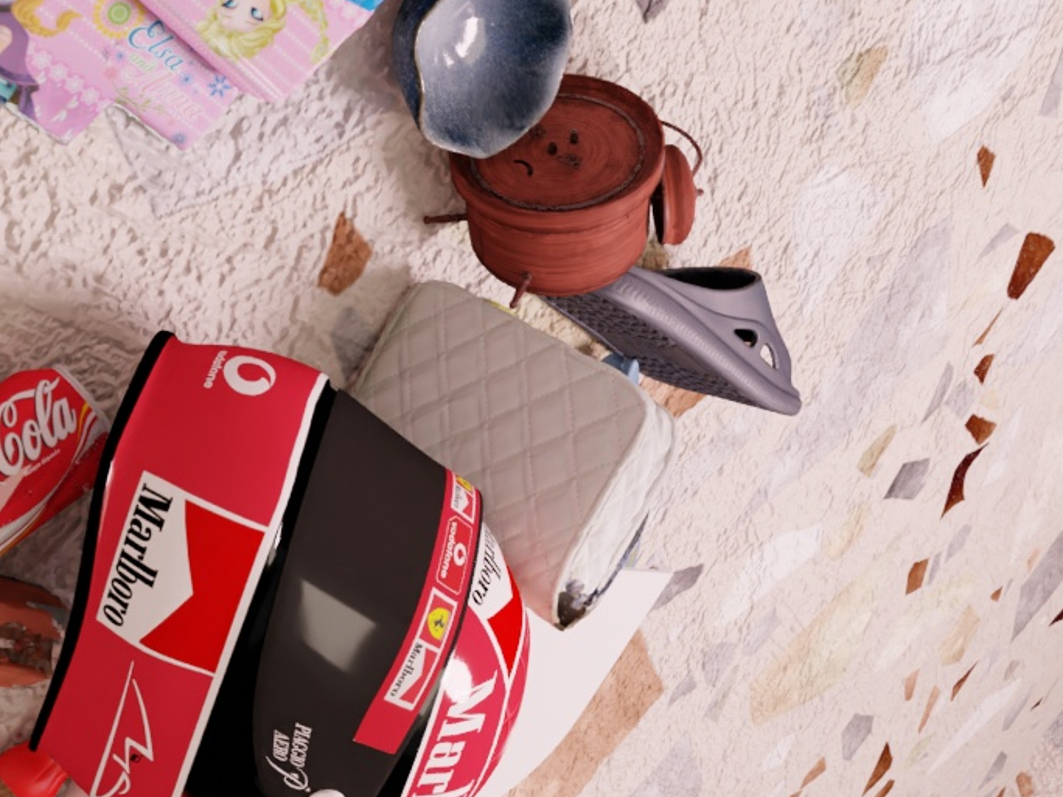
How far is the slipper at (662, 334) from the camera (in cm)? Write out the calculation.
Edge pixels: (545, 299), (791, 362)
Real size across the line of sight ≈ 17.1 cm
Size in the image = √((791 − 545)² + (362 − 299)²) = 254 px
Focal length ≈ 1430 px
Distance from the camera = focal length × real size ÷ size in the image = 1430 × 17.1 ÷ 254 = 96.3 cm
